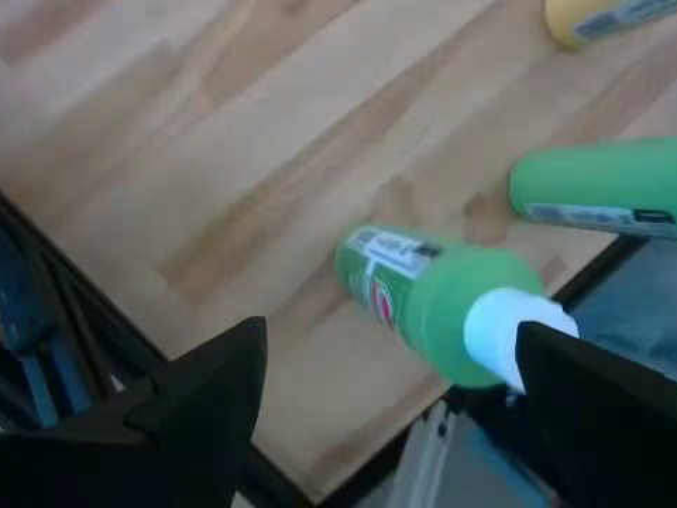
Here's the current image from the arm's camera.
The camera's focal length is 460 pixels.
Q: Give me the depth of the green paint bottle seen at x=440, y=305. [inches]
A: About 5.9 in from the camera.
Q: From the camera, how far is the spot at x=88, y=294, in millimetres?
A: Approximately 236 mm.
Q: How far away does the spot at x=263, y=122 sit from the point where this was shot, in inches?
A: The camera is 10.1 in from the spot at x=263, y=122.
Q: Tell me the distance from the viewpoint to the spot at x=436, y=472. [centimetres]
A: Close to 27.0 cm.
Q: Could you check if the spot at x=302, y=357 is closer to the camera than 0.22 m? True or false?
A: false
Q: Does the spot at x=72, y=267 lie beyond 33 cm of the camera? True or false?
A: false
